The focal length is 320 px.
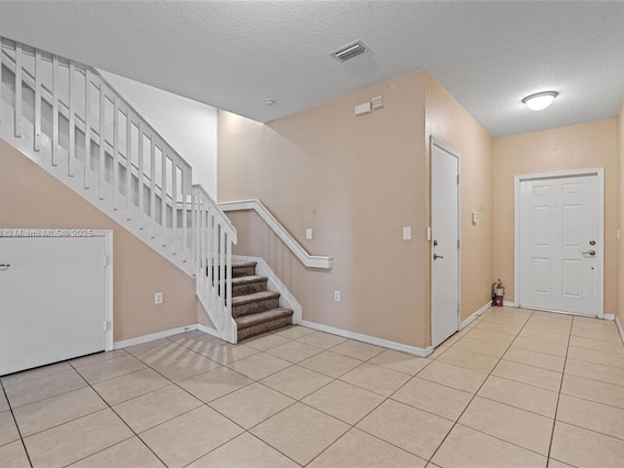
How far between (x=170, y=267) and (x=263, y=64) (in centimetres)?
234

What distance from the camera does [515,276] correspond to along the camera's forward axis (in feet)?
16.8

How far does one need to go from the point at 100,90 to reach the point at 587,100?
525 cm

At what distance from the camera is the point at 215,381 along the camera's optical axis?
99.7 inches

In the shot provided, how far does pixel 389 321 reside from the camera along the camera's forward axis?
3340mm

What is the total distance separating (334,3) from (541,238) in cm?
460

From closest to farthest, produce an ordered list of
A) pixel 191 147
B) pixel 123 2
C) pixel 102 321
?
pixel 123 2 < pixel 102 321 < pixel 191 147

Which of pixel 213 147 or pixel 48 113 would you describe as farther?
pixel 213 147

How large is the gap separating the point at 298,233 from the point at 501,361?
2533 millimetres

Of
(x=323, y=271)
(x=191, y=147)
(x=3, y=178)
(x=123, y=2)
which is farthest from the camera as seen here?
(x=191, y=147)

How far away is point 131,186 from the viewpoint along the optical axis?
337 cm

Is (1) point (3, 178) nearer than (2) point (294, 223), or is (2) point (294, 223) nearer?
(1) point (3, 178)

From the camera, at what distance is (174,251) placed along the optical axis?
11.7ft

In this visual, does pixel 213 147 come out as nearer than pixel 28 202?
No

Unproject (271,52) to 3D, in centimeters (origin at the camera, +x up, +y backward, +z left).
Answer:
(153, -272, 34)

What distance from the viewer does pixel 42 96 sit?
114 inches

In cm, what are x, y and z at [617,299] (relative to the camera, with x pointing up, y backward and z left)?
(-83, -424, -390)

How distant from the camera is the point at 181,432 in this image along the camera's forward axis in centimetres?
190

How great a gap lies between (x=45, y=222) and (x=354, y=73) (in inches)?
123

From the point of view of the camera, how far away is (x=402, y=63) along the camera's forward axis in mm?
2939

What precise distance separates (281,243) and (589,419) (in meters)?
3.29

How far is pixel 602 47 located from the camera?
2.72 meters

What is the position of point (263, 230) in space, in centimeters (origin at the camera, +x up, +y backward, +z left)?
(6, -462, 70)
